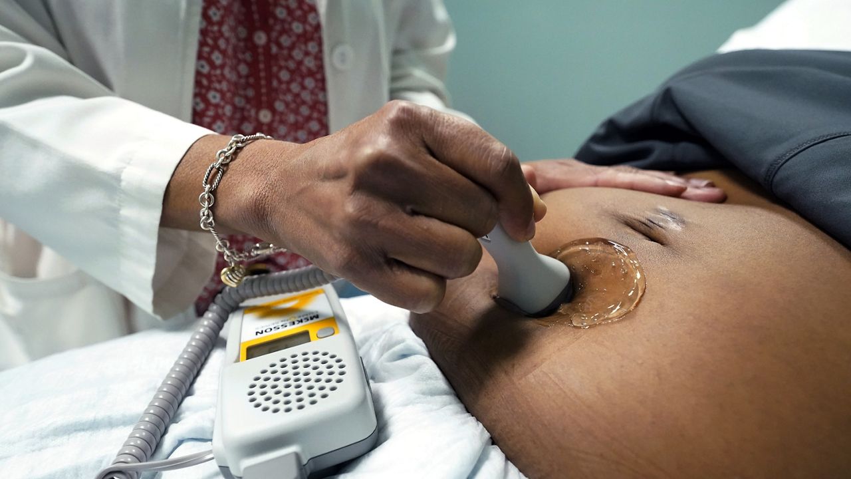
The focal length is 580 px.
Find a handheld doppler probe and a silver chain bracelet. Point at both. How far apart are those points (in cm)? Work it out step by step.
Handheld doppler probe: pixel (528, 275), depth ≈ 30.4 cm
Silver chain bracelet: pixel (207, 213), depth ≈ 33.5 cm
Gap in the image plane ≈ 18.1 cm
Depth gap = 33.5 − 30.4 = 3.1 cm
Straight-line distance = √(gap in the image plane² + depth gap²) = √(18.1² + 3.1²) = 18.4 cm
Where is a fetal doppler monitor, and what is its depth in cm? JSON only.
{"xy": [291, 388], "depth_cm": 27.6}
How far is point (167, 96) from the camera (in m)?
0.45
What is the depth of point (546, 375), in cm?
27.1
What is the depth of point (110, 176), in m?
0.36
